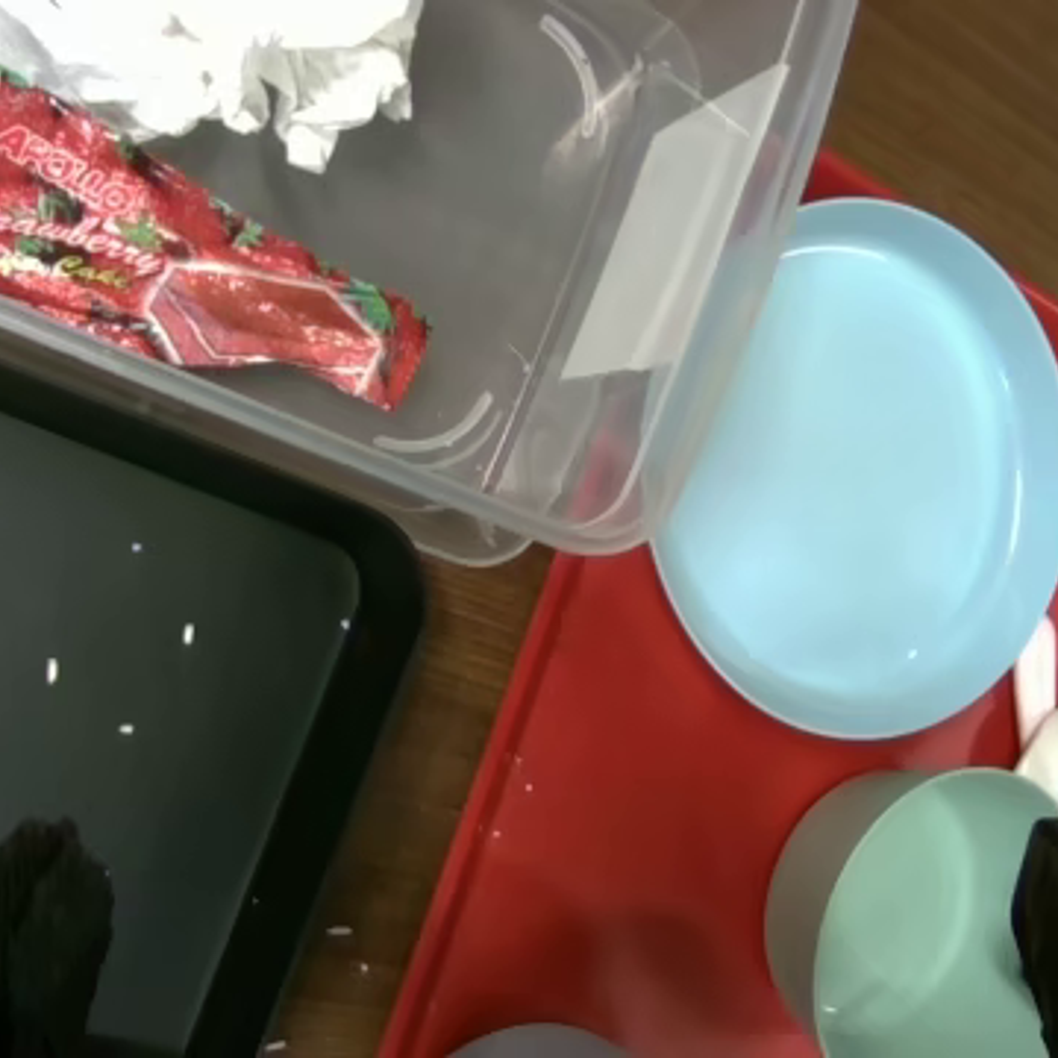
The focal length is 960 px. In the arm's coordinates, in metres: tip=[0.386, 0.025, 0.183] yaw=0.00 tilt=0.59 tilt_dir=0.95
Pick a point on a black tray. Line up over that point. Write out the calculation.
Black tray: pixel (180, 589)
Spot straight below the gripper: (313, 657)
Gap right in the picture ~ -0.036 m
Gap up in the picture ~ 0.019 m
Picture right, in the arm's axes = (cos(yaw), sin(yaw)) = (cos(0.00), sin(0.00)) = (1.000, 0.000)
Picture up, in the arm's axes = (-sin(yaw), cos(yaw)) = (0.000, 1.000)
Move = gap right * picture right + gap up * picture up = -0.036 * (1.000, 0.000) + 0.019 * (0.000, 1.000) = (-0.036, 0.019) m
Goal = tip + move = (0.386, 0.025) + (-0.036, 0.019) = (0.350, 0.044) m
Length of the move = sqrt((-0.036)**2 + 0.019**2) = 0.041 m
Lined up already (within 0.02 m)? 0.041 >= 0.02, so no
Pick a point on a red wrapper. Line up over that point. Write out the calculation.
Red wrapper: pixel (139, 265)
Spot straight below the gripper: (313, 657)
Gap right in the picture ~ -0.047 m
Gap up in the picture ~ 0.103 m
Picture right, in the arm's axes = (cos(yaw), sin(yaw)) = (cos(0.00), sin(0.00)) = (1.000, 0.000)
Picture up, in the arm's axes = (-sin(yaw), cos(yaw)) = (0.000, 1.000)
Move = gap right * picture right + gap up * picture up = -0.047 * (1.000, 0.000) + 0.103 * (0.000, 1.000) = (-0.047, 0.103) m
Goal = tip + move = (0.386, 0.025) + (-0.047, 0.103) = (0.339, 0.128) m
Length of the move = sqrt((-0.047)**2 + 0.103**2) = 0.113 m
Lined up already (within 0.02 m)? 0.113 >= 0.02, so no
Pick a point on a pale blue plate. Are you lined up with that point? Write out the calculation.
Pale blue plate: pixel (871, 468)
Spot straight below the gripper: (313, 657)
Gap right in the picture ~ 0.196 m
Gap up in the picture ~ 0.062 m
Picture right, in the arm's axes = (cos(yaw), sin(yaw)) = (cos(0.00), sin(0.00)) = (1.000, 0.000)
Picture up, in the arm's axes = (-sin(yaw), cos(yaw)) = (0.000, 1.000)
Move = gap right * picture right + gap up * picture up = 0.196 * (1.000, 0.000) + 0.062 * (0.000, 1.000) = (0.196, 0.062) m
Goal = tip + move = (0.386, 0.025) + (0.196, 0.062) = (0.582, 0.087) m
Length of the move = sqrt(0.196**2 + 0.062**2) = 0.206 m
Lined up (within 0.02 m)? 0.206 >= 0.02, so no
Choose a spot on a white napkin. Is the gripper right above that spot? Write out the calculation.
White napkin: pixel (257, 60)
Spot straight below the gripper: (313, 657)
Gap right in the picture ~ -0.021 m
Gap up in the picture ~ 0.155 m
Picture right, in the arm's axes = (cos(yaw), sin(yaw)) = (cos(0.00), sin(0.00)) = (1.000, 0.000)
Picture up, in the arm's axes = (-sin(yaw), cos(yaw)) = (0.000, 1.000)
Move = gap right * picture right + gap up * picture up = -0.021 * (1.000, 0.000) + 0.155 * (0.000, 1.000) = (-0.021, 0.155) m
Goal = tip + move = (0.386, 0.025) + (-0.021, 0.155) = (0.365, 0.180) m
Length of the move = sqrt((-0.021)**2 + 0.155**2) = 0.156 m
Lined up (within 0.02 m)? 0.156 >= 0.02, so no
